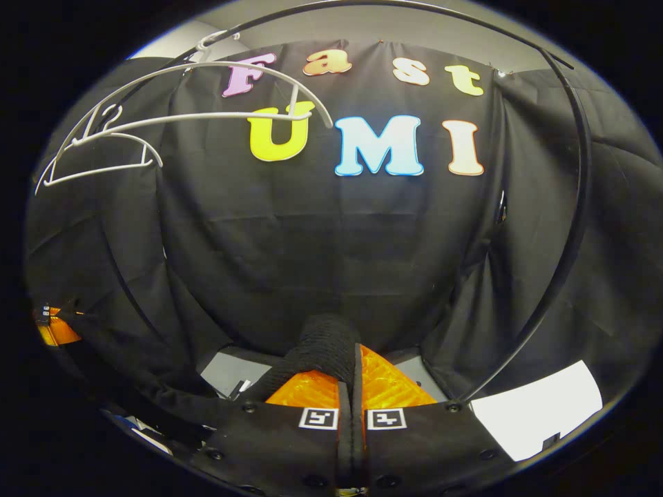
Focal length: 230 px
how far the point at [253, 332] from the point at [239, 271]
A) 3.6 inches
B) 5.7 inches
C) 14.6 inches
D) 9.1 inches
Answer: C)
Kindly provide the distance between the point at [407, 259] and the point at [251, 323].
A) 32.0 inches
B) 14.6 inches
C) 6.7 inches
D) 3.0 inches
Answer: A)
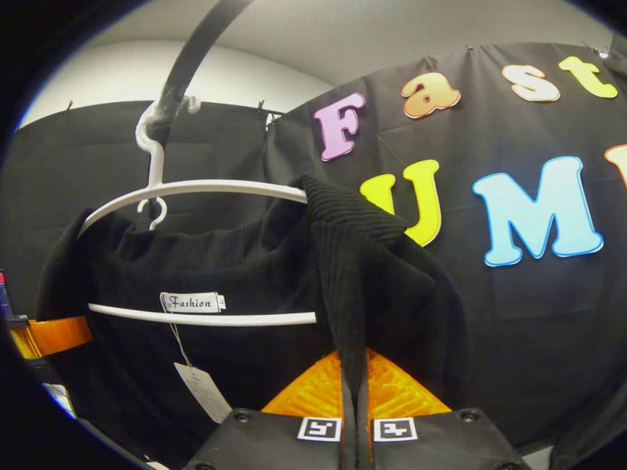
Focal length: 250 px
how far the point at [260, 121] from the point at [348, 183]
A) 8.8 inches
B) 32.7 inches
C) 17.0 inches
Answer: B)
Kindly provide the distance between the point at [257, 301] and the point at [419, 171].
A) 106.0 inches
B) 29.4 inches
C) 201.3 inches
D) 55.8 inches
Answer: B)
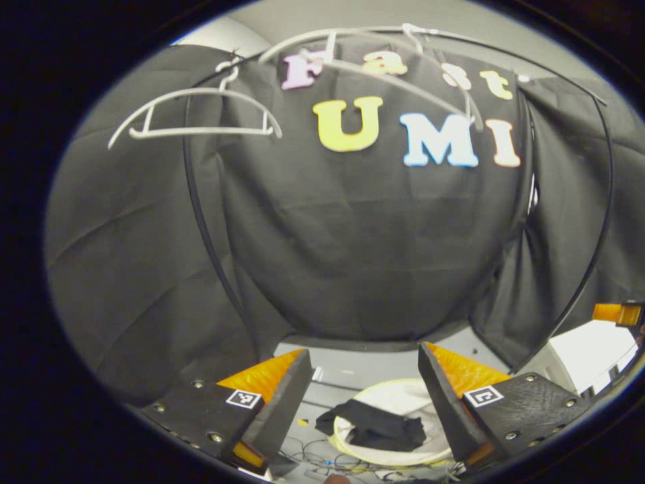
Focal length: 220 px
how far the point at [218, 159] from the point at [479, 317]
A) 46.4 inches
B) 69.3 inches
Answer: B)
Kindly provide the distance between the point at [499, 281] and the point at [491, 111].
A) 42.6 inches
B) 80.0 inches
Answer: A)
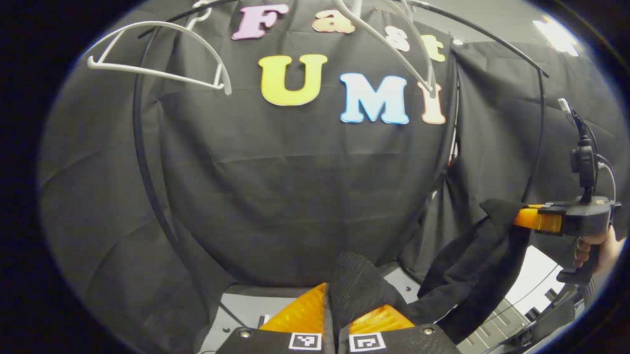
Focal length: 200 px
how far the point at [201, 162] from the point at [302, 197]
A) 36.7 inches
B) 10.9 inches
C) 20.0 inches
Answer: C)
Kindly provide the distance between the point at [336, 219] and the point at [419, 261].
A) 12.3 inches
B) 40.7 inches
C) 18.3 inches
D) 27.3 inches
Answer: D)
